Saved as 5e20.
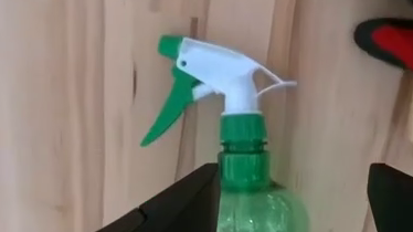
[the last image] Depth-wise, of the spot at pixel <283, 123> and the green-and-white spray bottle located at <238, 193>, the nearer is the green-and-white spray bottle located at <238, 193>.
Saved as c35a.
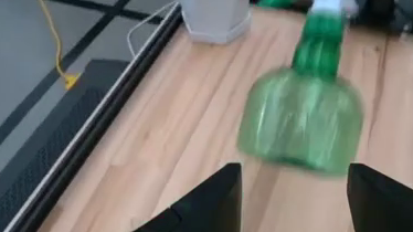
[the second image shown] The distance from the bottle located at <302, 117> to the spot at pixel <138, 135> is 39.4 centimetres.
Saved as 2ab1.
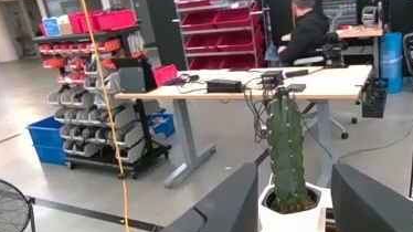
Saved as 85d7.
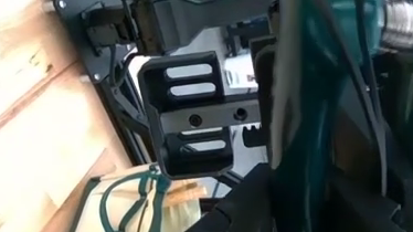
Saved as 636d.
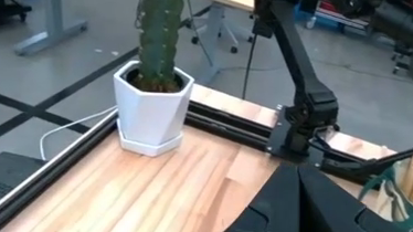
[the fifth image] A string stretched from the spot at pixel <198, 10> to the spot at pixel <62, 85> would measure 160.4 centimetres.
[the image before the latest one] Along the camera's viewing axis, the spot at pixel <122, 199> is 49.2 centimetres out.
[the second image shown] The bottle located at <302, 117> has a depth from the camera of 21.5 centimetres.
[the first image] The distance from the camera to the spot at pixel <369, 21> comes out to 21.4 centimetres.
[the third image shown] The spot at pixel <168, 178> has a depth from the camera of 312.0 centimetres.
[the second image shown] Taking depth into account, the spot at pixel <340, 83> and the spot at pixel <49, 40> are 213.7 centimetres apart.
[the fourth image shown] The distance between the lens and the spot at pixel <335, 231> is 8.1 centimetres.
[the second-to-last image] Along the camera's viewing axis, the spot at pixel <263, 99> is 14.7 centimetres out.
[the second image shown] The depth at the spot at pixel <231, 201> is 8.8 centimetres.
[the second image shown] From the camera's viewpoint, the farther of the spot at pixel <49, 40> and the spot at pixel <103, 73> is the spot at pixel <49, 40>.
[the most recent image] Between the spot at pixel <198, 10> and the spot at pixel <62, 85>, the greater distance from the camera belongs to the spot at pixel <198, 10>.
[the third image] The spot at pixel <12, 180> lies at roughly 354.4 centimetres from the camera.
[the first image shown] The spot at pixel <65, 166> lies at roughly 29.6 centimetres from the camera.
